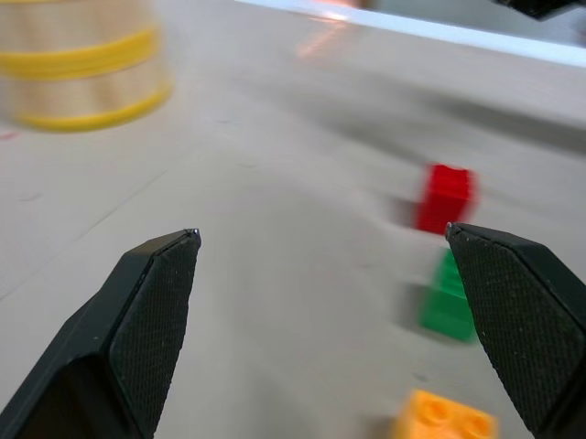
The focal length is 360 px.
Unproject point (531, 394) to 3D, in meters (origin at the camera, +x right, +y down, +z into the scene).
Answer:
(0.045, 0.033, 0.068)

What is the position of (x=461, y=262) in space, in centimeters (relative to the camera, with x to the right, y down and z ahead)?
(4.5, 1.1, 9.6)

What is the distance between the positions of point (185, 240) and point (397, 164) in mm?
251

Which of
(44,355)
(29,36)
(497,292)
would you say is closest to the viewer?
(44,355)

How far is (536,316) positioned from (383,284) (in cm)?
16.0

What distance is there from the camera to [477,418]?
0.134 m

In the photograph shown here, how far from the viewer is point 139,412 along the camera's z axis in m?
0.064

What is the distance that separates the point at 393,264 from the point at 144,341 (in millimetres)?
193

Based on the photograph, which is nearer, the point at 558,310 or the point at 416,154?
the point at 558,310

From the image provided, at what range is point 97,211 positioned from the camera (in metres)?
0.275

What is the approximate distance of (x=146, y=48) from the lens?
13.35 inches

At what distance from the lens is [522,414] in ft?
0.229

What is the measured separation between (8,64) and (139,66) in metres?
0.102

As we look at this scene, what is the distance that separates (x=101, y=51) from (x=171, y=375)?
0.323 m

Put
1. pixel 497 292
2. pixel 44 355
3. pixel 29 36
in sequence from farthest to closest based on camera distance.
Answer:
pixel 29 36, pixel 497 292, pixel 44 355

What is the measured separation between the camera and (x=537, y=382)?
66 mm

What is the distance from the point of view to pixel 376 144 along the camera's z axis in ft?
1.083

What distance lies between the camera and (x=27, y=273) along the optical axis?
0.234 meters

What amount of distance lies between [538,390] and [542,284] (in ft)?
0.064

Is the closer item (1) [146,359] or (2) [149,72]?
(1) [146,359]

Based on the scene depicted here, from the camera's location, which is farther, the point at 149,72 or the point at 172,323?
the point at 149,72

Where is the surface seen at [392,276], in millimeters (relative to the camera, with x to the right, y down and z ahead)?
(63, 36, 229)

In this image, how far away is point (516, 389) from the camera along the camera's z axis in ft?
0.235
